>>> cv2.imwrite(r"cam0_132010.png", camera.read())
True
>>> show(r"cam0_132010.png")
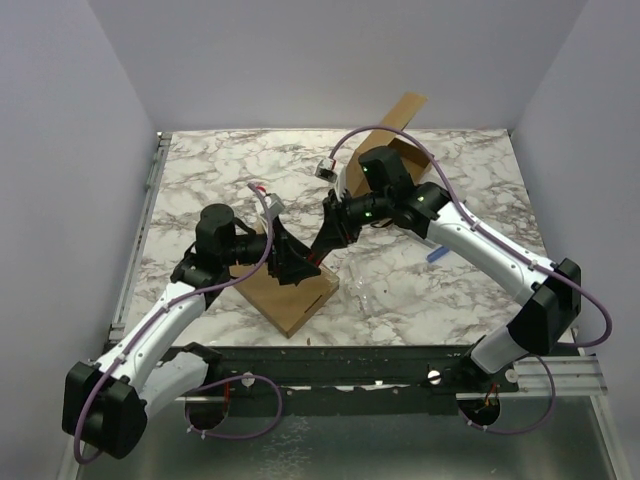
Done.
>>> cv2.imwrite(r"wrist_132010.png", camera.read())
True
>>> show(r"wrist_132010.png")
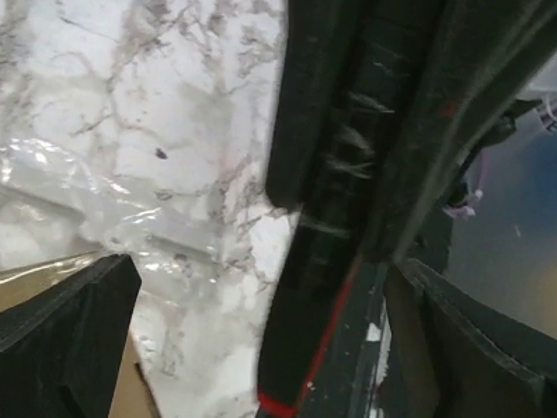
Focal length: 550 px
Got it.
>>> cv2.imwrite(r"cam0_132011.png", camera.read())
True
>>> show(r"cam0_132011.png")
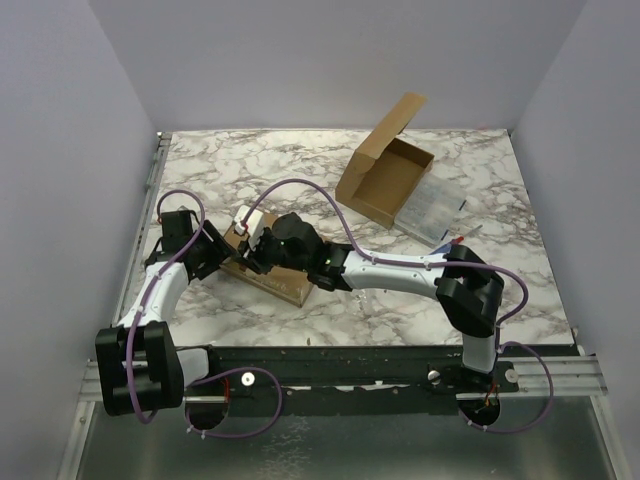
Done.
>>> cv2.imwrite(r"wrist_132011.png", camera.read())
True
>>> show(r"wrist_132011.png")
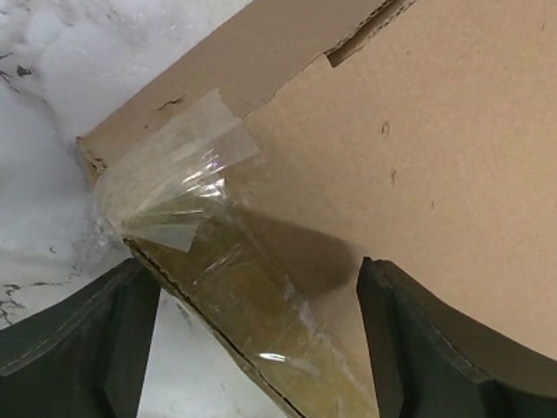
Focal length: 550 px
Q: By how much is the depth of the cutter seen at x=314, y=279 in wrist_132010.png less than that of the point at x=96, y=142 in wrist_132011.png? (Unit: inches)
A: 1.1
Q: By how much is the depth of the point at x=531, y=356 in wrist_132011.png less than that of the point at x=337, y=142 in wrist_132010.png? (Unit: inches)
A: 1.5
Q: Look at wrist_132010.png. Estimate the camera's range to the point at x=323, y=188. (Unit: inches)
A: 4.9
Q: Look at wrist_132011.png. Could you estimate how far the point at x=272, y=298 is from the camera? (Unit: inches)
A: 5.6
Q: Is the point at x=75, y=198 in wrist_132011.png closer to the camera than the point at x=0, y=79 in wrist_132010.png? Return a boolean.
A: true
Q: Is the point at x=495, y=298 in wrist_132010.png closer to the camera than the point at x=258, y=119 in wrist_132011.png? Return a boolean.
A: false
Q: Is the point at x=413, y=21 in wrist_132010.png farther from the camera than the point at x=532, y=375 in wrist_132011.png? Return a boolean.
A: true
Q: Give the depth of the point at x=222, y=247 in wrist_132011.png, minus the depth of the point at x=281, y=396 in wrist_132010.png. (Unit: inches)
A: -0.8
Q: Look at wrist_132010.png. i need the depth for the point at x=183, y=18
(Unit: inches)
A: 18.7
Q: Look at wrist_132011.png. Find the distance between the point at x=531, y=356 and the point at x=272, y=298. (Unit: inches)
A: 2.8
